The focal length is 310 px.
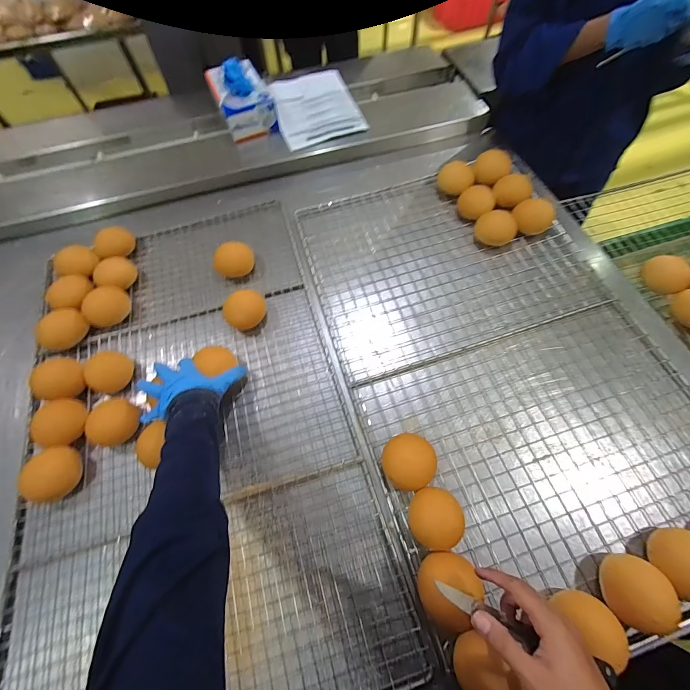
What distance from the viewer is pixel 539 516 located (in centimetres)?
45.6

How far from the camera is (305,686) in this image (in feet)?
1.272

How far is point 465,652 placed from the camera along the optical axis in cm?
36.1

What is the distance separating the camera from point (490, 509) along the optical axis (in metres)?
0.463

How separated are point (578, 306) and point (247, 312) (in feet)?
2.041

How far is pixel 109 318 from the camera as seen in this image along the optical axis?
0.620 metres

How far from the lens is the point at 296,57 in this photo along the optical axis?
60.18 inches

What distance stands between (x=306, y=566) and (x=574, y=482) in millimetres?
414

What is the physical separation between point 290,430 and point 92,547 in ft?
1.079

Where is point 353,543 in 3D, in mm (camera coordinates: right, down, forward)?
(12, 285, 452)

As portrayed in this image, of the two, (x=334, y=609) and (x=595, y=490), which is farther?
(x=595, y=490)

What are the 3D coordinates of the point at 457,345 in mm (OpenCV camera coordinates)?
(208, 0, 581)

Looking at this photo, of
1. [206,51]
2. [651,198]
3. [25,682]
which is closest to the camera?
[25,682]

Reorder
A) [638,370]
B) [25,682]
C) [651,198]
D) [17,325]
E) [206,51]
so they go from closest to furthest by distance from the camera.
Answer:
1. [25,682]
2. [638,370]
3. [17,325]
4. [651,198]
5. [206,51]

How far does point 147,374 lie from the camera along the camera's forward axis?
58.9 cm

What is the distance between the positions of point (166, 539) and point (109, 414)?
32.3cm

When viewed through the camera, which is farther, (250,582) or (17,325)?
(17,325)

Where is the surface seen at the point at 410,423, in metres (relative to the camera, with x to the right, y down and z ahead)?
(0.109, 0.131, 0.522)

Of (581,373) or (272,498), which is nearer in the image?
(272,498)

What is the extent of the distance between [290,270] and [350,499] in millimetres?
450

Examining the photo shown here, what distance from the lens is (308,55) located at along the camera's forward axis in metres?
1.523

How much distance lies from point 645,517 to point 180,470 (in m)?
0.631

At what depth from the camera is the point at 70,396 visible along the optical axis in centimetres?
54.7
